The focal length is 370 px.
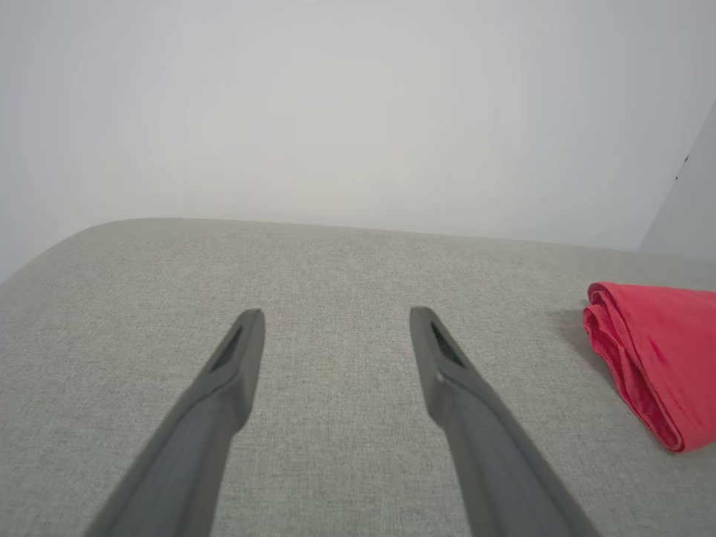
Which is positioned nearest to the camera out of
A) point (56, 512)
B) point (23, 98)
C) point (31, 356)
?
point (56, 512)

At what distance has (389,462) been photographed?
0.700 ft

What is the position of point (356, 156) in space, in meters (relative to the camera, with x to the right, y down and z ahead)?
(-0.001, -0.195, 0.632)

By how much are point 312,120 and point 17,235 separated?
625 millimetres

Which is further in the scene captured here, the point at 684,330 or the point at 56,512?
the point at 684,330

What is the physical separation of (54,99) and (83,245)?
0.33 m

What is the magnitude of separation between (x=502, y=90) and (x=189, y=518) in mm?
677

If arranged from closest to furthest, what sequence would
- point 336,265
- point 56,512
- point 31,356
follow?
point 56,512
point 31,356
point 336,265

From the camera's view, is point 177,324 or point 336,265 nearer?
point 177,324

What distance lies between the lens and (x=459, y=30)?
53.3 centimetres

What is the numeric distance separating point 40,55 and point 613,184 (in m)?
0.99

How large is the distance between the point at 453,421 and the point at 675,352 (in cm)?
28.1

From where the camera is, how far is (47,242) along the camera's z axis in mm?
679

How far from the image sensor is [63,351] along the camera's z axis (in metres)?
0.26

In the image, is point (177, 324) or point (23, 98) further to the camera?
point (23, 98)

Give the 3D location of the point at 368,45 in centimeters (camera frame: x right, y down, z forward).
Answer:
(1.7, -33.6, 53.6)

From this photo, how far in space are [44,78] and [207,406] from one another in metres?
0.73

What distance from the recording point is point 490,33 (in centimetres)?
53.9

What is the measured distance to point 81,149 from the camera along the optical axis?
59.5 centimetres

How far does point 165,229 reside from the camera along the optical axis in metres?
0.46

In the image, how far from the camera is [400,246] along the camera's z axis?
448mm

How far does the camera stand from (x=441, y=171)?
25.73 inches

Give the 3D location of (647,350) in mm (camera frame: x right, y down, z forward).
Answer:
(207, 59, 263)
